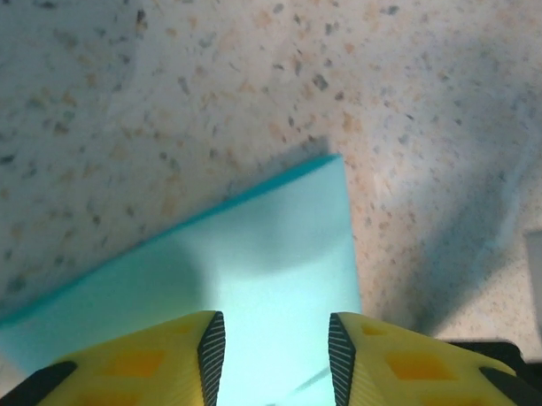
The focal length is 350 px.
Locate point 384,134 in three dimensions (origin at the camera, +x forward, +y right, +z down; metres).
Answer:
(0.107, 0.036, -0.021)

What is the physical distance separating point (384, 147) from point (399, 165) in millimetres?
11

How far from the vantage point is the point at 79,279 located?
0.257ft

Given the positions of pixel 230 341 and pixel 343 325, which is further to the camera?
pixel 230 341

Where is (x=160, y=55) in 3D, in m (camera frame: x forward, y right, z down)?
(0.068, -0.022, -0.030)

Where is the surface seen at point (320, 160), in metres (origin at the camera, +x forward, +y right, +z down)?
(0.099, 0.014, -0.012)

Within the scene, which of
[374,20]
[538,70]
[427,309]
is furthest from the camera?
[427,309]

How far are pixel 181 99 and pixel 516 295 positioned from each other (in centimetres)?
25.0

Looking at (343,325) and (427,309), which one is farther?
(427,309)

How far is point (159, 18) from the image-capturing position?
0.066 metres

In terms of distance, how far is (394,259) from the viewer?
137mm

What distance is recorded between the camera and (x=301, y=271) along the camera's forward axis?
11.3 centimetres

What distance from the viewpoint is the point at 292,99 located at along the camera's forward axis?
0.285 feet

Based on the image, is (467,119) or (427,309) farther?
(427,309)

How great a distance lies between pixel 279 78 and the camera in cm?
8.3

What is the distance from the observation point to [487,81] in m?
0.122

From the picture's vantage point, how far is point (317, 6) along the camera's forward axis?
3.16 inches

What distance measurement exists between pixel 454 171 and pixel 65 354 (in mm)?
141

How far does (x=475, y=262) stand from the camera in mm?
174

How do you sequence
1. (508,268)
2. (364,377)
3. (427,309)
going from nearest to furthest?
(364,377) → (427,309) → (508,268)

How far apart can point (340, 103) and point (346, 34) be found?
0.018 metres

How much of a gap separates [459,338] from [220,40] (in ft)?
0.702
